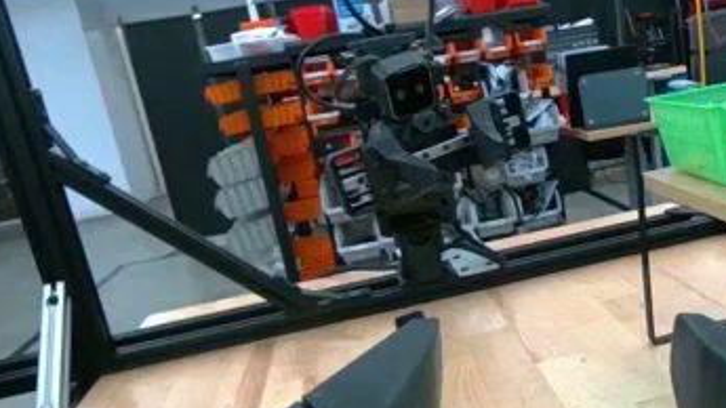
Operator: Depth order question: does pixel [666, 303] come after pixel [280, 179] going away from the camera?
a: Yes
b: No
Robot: b
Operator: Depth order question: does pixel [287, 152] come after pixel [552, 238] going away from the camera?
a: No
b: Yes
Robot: b
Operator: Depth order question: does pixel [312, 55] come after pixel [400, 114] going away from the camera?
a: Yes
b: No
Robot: a
